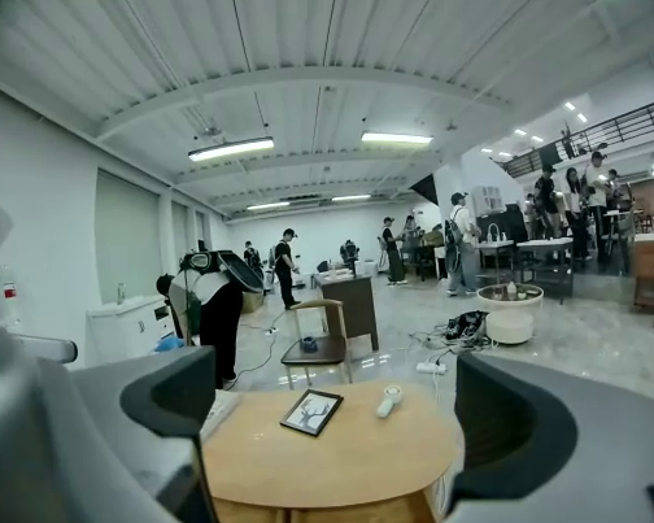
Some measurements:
Input: Measure how much further back pixel (260, 147) is relative to pixel (273, 79). Give it in m. Roughly is fine.
Output: Approx. 0.9 meters.
Input: Which has the larger depth value, pixel (306, 213) or pixel (277, 326)?
Output: Pixel (306, 213).
Input: Estimate depth: pixel (417, 351). Give it in m. Roughly is fine.
Output: Approx. 1.7 meters.
Input: I need to know if pixel (315, 251) is closer than 10 meters to the camera. Reply YES or NO.
Output: YES.
Input: Give me the range from the camera to pixel (422, 208). Give it in m. Roughly is fine.
Output: Approx. 4.9 meters.
